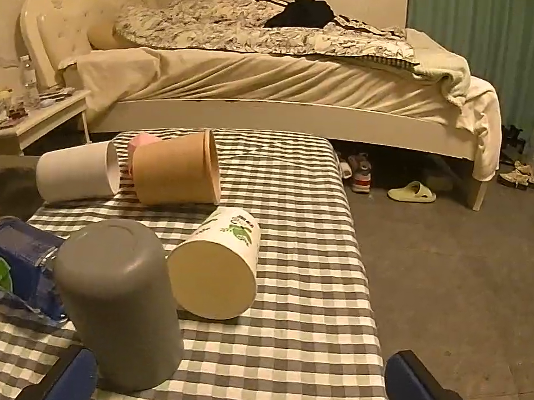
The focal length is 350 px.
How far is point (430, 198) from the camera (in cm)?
141.4
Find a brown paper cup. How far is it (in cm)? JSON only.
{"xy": [172, 169], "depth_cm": 35.3}
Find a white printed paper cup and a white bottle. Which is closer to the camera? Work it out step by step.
White printed paper cup: pixel (213, 268), depth ≈ 24.7 cm
White bottle: pixel (28, 76), depth ≈ 92.8 cm
Comparison: 24.7 < 92.8
Answer: white printed paper cup
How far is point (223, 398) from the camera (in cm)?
21.7
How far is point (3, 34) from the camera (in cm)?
99.5
